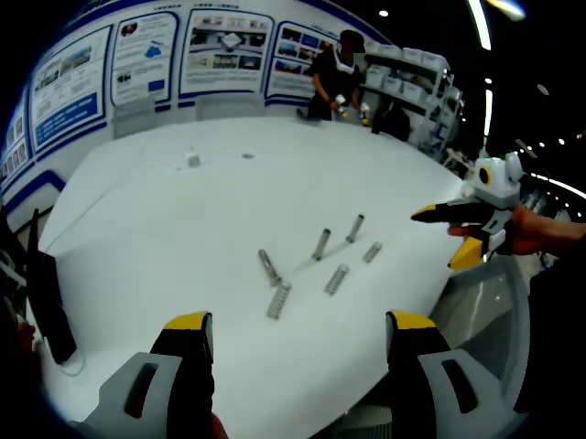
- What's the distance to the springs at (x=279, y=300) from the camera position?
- approximately 238 mm
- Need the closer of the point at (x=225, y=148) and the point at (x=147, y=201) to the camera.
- the point at (x=147, y=201)
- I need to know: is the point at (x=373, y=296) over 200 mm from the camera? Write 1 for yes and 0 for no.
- 1
